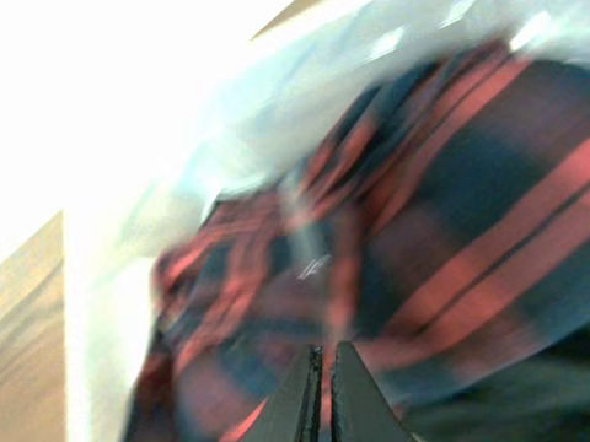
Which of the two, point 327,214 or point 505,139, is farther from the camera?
point 327,214

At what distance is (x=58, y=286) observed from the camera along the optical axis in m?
0.498

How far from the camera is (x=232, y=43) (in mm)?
434

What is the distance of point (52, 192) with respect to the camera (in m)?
0.504

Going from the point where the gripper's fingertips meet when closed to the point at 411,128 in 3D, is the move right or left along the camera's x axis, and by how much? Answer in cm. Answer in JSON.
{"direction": "right", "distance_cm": 5.9}

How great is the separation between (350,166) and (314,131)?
145 millimetres

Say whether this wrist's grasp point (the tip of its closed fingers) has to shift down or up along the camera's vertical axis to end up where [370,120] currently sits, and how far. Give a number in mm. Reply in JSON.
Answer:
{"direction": "up", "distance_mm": 91}

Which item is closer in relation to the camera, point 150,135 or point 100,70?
point 100,70

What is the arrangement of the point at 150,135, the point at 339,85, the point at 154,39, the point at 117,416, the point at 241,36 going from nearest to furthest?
the point at 117,416 < the point at 339,85 < the point at 154,39 < the point at 241,36 < the point at 150,135

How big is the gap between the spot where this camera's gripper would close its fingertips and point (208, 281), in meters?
0.172

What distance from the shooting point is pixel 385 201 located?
22.0 cm

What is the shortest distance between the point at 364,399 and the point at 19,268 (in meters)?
0.610

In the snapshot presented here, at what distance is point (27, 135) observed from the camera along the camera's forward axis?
0.425m

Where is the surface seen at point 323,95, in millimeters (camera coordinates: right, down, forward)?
(27, -117, 369)

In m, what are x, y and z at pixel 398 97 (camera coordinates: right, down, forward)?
(0.059, -0.070, 0.224)

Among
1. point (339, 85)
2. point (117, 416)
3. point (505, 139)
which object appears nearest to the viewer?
point (505, 139)

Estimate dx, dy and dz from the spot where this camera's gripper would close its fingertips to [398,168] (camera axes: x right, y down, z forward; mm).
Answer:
(52, -63, 121)

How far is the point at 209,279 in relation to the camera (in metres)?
0.256

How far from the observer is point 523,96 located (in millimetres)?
186

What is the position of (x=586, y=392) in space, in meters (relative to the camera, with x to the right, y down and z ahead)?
(0.129, 0.076, 0.166)

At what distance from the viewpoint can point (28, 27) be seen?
1.124 feet

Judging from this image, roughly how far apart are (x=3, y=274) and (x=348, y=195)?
1.793ft

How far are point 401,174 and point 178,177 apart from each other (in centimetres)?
28.5

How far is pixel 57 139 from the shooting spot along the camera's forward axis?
1.456 ft

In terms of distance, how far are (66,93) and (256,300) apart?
31.5cm

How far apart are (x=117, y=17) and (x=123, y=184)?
0.182m

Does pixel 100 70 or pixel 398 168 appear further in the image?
pixel 100 70
